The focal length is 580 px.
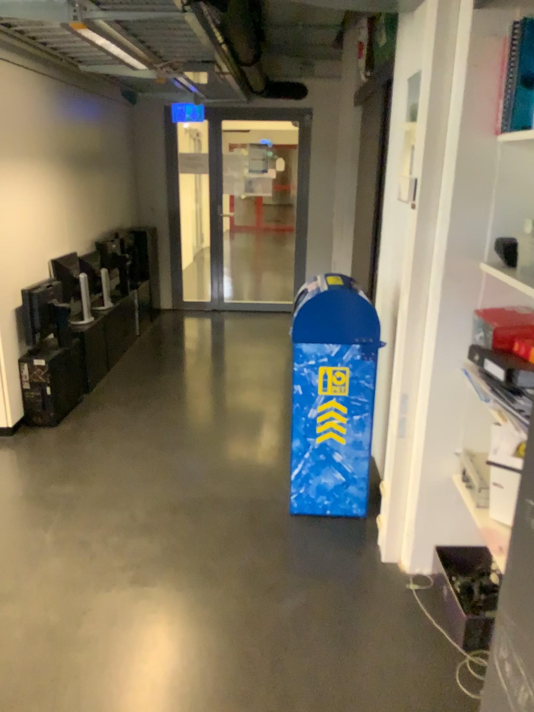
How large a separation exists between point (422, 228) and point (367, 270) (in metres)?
2.13

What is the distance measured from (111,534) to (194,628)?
686mm

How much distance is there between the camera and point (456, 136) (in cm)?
184

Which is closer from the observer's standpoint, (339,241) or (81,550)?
(81,550)

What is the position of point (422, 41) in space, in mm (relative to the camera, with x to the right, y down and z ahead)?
(630, -1231, 2338)

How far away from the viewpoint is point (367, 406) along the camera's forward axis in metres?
2.54

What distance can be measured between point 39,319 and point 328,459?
6.71ft

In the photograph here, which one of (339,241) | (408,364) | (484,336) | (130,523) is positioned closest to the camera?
(484,336)

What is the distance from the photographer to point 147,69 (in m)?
3.37

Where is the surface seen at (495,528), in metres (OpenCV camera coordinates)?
(0.72, 0.57, 1.84)

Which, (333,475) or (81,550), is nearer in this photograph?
(81,550)

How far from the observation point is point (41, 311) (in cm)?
359

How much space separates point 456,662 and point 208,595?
0.90 meters

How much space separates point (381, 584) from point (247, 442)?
133 centimetres

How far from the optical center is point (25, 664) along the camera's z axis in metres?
1.88

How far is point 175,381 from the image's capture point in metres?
4.35

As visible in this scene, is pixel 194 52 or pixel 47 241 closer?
pixel 194 52

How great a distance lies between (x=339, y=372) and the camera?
248cm

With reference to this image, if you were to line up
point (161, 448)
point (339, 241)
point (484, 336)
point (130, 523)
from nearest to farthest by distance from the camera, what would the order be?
point (484, 336), point (130, 523), point (161, 448), point (339, 241)

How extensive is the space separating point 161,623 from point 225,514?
701mm

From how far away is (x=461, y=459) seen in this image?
2.07 metres

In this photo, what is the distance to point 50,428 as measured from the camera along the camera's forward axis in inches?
141

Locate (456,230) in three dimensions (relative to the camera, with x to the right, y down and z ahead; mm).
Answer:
(633, -391, 1938)
